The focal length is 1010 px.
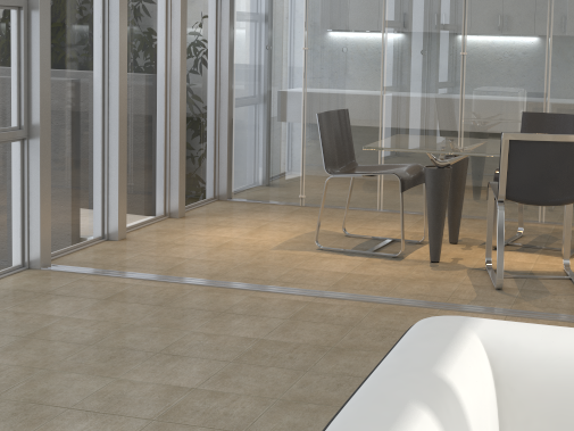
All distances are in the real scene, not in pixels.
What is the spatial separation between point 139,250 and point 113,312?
4.83ft

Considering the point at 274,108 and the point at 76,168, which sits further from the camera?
the point at 274,108

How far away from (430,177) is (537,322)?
147cm

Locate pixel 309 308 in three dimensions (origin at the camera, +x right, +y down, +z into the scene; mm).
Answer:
(124, 490, 5406)

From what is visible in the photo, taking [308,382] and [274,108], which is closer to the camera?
[308,382]

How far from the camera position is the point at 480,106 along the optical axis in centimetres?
786

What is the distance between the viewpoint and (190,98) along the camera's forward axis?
26.8 feet

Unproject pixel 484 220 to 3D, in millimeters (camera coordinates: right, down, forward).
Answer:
(1582, 39, 8001)

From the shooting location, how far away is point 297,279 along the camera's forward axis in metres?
6.04

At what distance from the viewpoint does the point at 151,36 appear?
7.49 meters

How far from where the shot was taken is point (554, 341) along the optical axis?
2.49 m

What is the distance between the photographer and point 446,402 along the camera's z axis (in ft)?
7.08

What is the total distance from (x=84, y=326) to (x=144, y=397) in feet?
3.44

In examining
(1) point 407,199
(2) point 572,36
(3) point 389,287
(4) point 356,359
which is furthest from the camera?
(1) point 407,199

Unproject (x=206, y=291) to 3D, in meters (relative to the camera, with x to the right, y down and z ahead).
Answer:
(-0.44, 0.42, 5.74)

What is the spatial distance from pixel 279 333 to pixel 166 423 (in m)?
1.19

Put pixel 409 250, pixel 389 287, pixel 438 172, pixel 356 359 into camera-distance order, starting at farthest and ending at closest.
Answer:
pixel 409 250, pixel 438 172, pixel 389 287, pixel 356 359

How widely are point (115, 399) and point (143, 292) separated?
1.64 m

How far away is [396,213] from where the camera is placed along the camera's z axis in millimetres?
8249

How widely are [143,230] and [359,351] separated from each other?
3126 millimetres

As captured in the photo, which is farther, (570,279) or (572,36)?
(572,36)

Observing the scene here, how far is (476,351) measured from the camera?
2.48 meters

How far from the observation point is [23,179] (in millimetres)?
6160
